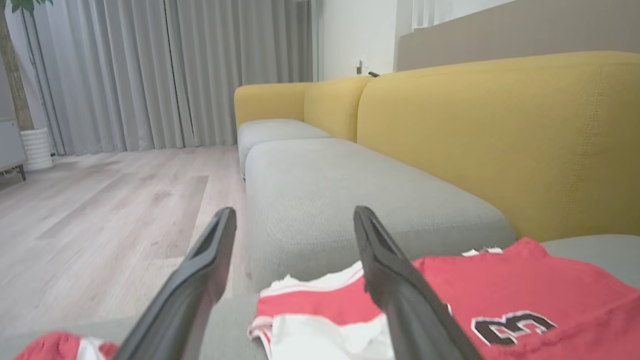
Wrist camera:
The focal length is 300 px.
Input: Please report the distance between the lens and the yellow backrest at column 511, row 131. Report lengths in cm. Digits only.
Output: 73
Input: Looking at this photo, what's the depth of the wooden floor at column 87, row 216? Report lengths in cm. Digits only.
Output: 144
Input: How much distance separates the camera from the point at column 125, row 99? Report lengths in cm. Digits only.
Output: 304
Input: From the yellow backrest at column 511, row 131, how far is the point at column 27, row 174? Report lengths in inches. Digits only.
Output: 130
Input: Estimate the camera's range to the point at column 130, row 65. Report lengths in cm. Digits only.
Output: 298
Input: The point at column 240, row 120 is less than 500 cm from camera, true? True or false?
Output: True
